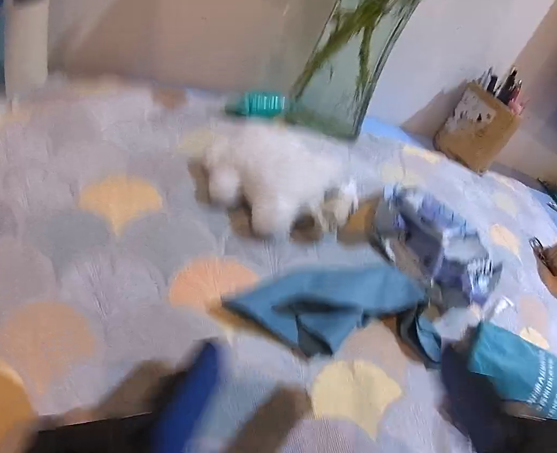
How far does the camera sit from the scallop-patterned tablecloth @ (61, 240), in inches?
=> roughly 6.3 inches
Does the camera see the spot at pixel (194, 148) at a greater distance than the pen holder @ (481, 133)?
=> no
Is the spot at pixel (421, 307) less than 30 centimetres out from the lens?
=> yes
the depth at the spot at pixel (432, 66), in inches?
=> roughly 14.3 inches
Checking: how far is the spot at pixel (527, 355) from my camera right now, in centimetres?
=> roughly 14.7 centimetres
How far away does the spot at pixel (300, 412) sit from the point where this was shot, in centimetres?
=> roughly 13.5 centimetres
